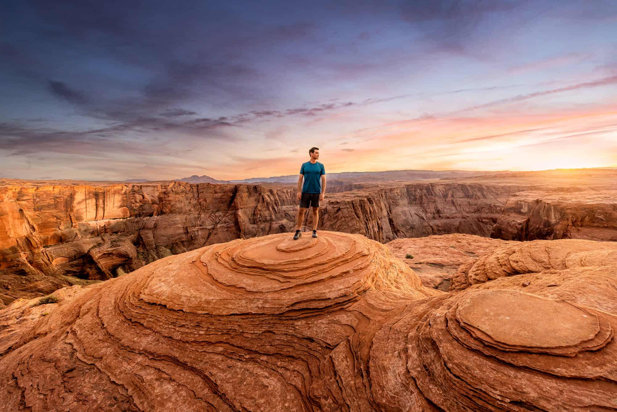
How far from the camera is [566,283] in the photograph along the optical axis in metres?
5.27

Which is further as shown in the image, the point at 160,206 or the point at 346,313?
the point at 160,206

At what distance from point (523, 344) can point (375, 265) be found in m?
3.55

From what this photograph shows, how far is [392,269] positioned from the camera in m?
7.18

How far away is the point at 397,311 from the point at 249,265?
3550 mm

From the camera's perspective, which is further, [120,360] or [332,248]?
[332,248]

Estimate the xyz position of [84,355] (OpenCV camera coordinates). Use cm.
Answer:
(-412, 274, 408)

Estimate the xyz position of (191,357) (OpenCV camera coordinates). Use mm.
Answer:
(-1971, 2536, 3721)

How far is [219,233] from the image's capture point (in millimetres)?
45375

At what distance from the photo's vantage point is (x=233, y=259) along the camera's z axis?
6.15 m

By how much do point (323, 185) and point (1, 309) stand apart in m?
16.8

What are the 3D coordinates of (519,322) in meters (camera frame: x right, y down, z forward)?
(2.78, 1.53, 2.91)

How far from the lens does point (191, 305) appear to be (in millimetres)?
4621

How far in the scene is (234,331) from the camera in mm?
4074

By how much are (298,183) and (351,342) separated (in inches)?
200

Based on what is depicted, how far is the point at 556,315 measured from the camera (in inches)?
117

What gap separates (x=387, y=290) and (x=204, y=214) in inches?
1807

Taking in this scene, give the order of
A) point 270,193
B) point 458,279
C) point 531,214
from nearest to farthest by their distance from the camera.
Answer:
point 458,279 < point 531,214 < point 270,193

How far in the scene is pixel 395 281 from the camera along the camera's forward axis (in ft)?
21.5

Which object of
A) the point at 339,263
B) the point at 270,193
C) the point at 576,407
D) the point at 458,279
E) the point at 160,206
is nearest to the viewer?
the point at 576,407

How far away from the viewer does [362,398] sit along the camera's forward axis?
2.71m

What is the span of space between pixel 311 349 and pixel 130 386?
9.19 ft

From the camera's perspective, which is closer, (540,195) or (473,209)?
(540,195)
